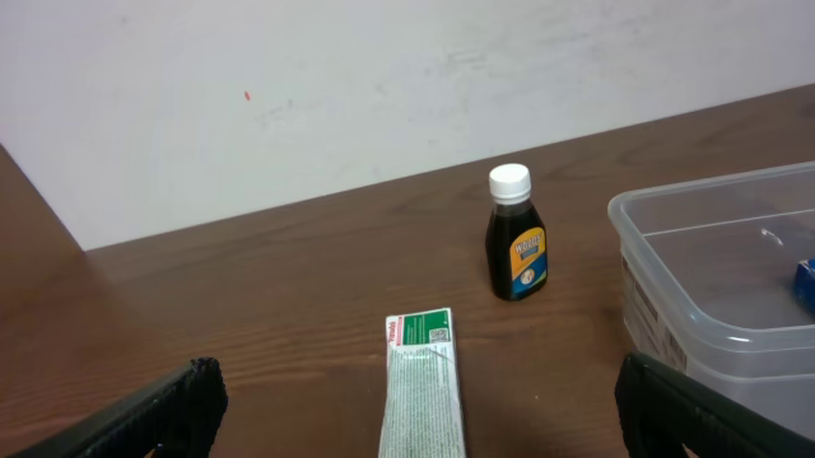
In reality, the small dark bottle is 1.8 in wide.
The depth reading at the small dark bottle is 12.4 in.
